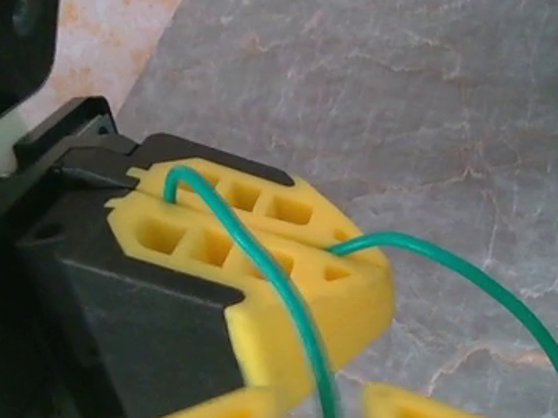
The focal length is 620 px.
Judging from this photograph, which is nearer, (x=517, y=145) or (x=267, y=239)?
(x=267, y=239)

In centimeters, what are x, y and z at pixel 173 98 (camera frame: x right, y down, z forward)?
(-10.0, -10.7, 59.5)

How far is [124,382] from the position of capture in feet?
0.445

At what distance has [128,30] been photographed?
0.691 m

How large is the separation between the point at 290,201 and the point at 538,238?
0.598 ft

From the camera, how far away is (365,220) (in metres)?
0.368

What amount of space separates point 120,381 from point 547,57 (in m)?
0.276

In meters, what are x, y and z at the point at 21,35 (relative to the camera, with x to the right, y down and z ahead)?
(-0.052, -0.035, 0.126)

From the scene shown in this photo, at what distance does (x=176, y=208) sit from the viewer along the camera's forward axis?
13.8cm

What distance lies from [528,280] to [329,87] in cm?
21.0

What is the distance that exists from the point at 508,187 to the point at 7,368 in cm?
24.8

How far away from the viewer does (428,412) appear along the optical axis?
0.079 m

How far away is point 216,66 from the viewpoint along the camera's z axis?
55.6 centimetres

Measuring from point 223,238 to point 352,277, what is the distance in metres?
0.029

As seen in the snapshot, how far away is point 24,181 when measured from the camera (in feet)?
0.465

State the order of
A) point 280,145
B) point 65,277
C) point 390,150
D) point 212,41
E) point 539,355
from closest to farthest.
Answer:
point 65,277, point 539,355, point 390,150, point 280,145, point 212,41

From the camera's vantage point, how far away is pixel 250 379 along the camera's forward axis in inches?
4.94

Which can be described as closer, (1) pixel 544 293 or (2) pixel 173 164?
(2) pixel 173 164

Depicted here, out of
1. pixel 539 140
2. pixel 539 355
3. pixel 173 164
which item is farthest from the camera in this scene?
pixel 539 140

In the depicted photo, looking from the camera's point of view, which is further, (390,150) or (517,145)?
(390,150)

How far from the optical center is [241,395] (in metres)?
0.087

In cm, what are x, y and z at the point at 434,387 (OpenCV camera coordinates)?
(7.6, 8.7, 30.0)

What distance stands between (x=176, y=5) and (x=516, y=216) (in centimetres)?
53.1
